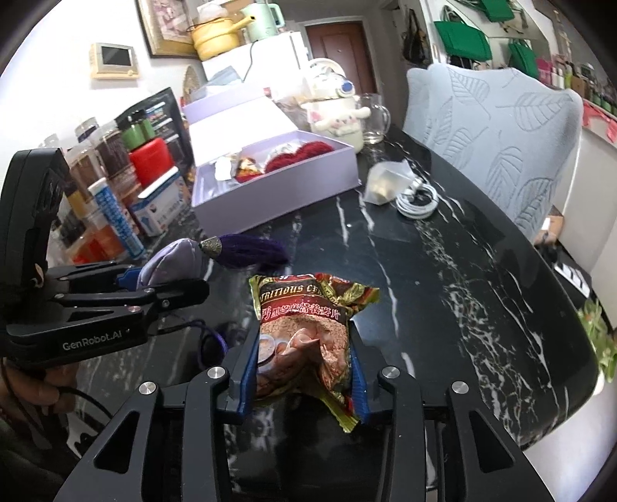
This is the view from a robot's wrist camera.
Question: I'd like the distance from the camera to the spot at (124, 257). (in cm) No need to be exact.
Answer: 34 centimetres.

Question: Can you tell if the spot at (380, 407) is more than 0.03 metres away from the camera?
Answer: Yes.

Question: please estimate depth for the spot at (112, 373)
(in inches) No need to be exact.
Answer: 7 inches.

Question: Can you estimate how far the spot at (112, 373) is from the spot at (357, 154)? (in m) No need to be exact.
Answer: 0.51 metres.

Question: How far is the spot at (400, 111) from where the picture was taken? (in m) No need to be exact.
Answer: 2.66 metres.

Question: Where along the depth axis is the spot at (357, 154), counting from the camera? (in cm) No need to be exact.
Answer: 41 centimetres.

